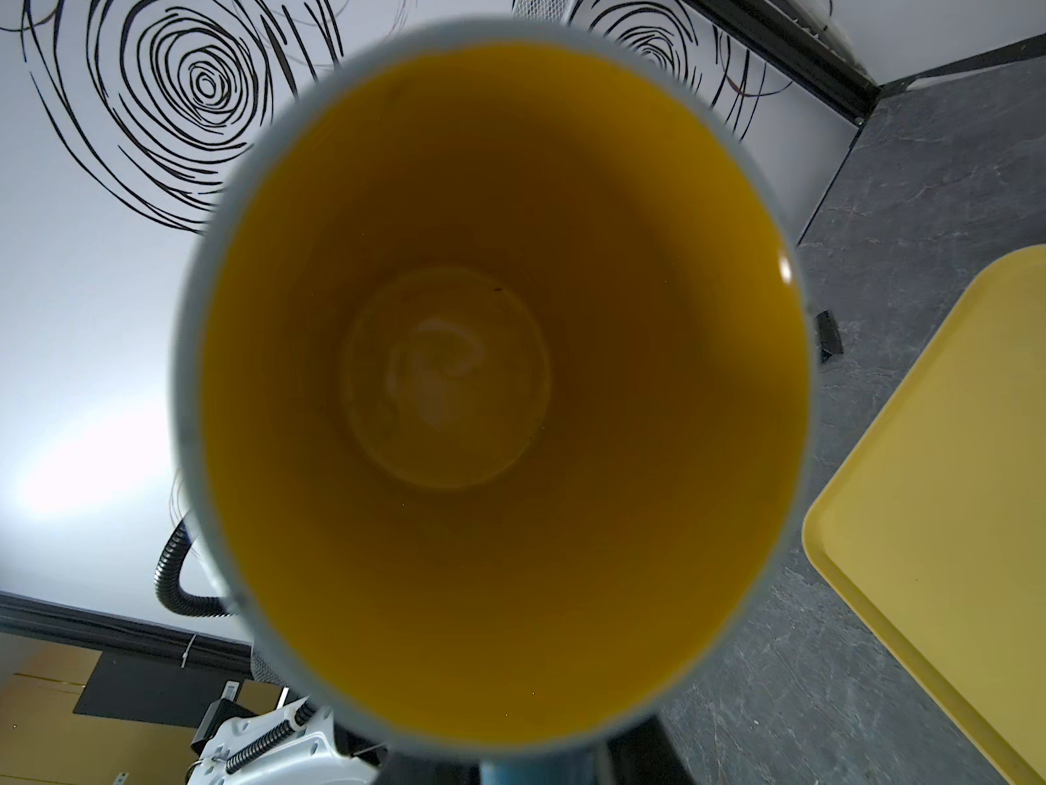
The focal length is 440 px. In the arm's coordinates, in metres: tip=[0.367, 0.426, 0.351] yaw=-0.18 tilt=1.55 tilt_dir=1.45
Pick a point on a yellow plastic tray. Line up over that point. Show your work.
Yellow plastic tray: at (990, 525)
Going straight down, the gripper lands: right of the picture
Error right in the picture ≈ 0.022 m (measured parallel to the ground, though from here the point appears left of the landing spot)
Error up in the picture ≈ 0.147 m
Picture right, in the arm's axes = (cos(yaw), sin(yaw)) = (cos(-0.18), sin(-0.18)) = (0.984, -0.179)
Picture up, in the arm's axes = (-sin(yaw), cos(yaw)) = (0.179, 0.984)
Move = error right * picture right + error up * picture up = 0.022 * (0.984, -0.179) + 0.147 * (0.179, 0.984) = (0.048, 0.141) m
Target = tip + move = (0.367, 0.426) + (0.048, 0.141) = (0.415, 0.567) m
Length of the move = sqrt(0.048^2 + 0.141^2) = 0.149 m
Already lined up (within 0.02 m)? 0.149 >= 0.02, so no
